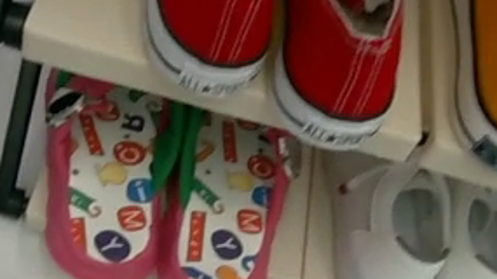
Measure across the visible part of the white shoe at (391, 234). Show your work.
True span ≈ 8.9 cm
Edge pixels: (335, 240), (448, 229)
Span in pixels = √((448 - 335)² + (240 - 229)²) = 114 px
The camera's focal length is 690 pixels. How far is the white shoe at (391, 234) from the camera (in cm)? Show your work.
Depth = focal length · true span / span in pixels = 690 · 8.9 / 114 = 53.9 cm
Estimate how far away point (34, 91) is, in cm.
51.3
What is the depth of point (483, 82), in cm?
37.1
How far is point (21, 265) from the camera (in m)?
0.54
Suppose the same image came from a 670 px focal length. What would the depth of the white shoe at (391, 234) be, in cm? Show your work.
Depth = focal length · true span / span in pixels = 670 · 8.9 / 114 = 52.3 cm
